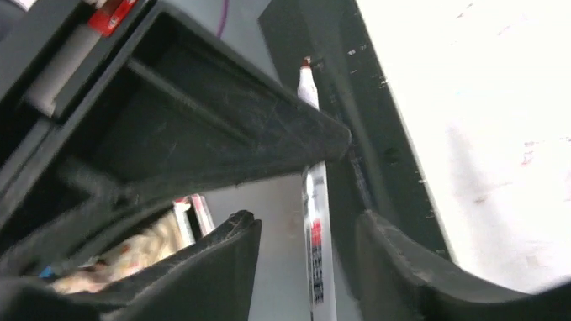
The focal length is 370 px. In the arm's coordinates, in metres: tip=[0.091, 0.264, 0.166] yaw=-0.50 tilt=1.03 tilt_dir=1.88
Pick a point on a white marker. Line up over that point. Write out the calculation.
White marker: at (318, 234)
Going straight down, the gripper lands at: (487, 164)
Offset right in the picture: about 0.012 m (measured in the arm's xy plane; from this camera angle, the point appears left of the landing spot)
Offset up in the picture: about -0.003 m
Picture right, in the arm's axes = (cos(yaw), sin(yaw)) = (cos(-0.50), sin(-0.50)) = (0.878, -0.479)
Picture up, in the arm's axes = (-sin(yaw), cos(yaw)) = (0.479, 0.878)
Move = offset right * picture right + offset up * picture up = 0.012 * (0.878, -0.479) + (-0.003) * (0.479, 0.878) = (0.009, -0.008) m
New position = tip + move = (0.091, 0.264) + (0.009, -0.008) = (0.100, 0.256) m
Distance to move = sqrt(0.009^2 + (-0.008)^2) = 0.012 m
Lined up before moving (within 0.02 m)? 0.012 < 0.02, so yes
